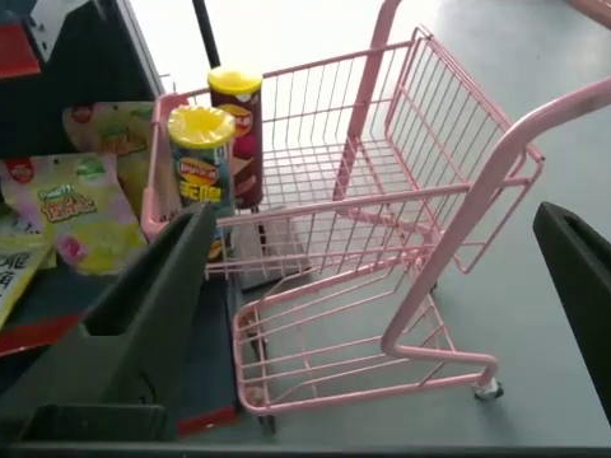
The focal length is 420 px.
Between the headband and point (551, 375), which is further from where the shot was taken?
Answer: can't see any headband
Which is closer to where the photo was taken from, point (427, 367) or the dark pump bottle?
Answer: dark pump bottle not found
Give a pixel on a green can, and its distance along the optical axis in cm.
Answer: (200, 160), 46 centimeters
